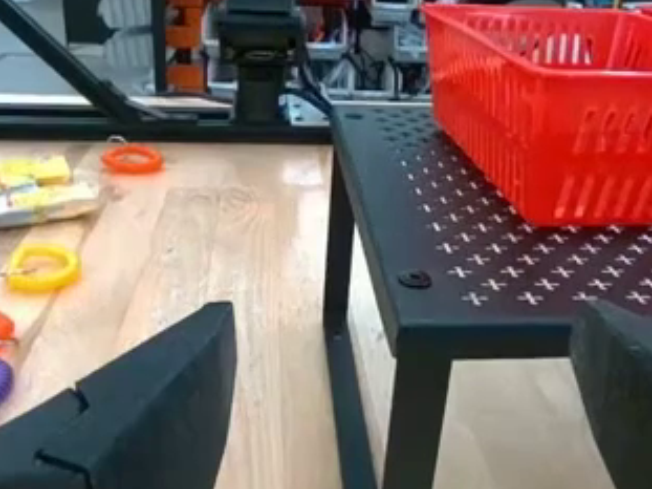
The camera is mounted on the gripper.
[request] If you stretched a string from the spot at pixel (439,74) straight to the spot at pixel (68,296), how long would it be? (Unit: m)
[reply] 0.277 m
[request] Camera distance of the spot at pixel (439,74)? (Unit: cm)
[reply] 31.0 cm
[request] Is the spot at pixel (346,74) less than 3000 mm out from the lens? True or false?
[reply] true
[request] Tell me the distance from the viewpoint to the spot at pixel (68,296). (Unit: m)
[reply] 0.441 m
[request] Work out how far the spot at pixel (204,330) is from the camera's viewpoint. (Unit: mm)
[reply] 94 mm
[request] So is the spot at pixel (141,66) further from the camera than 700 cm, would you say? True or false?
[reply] false
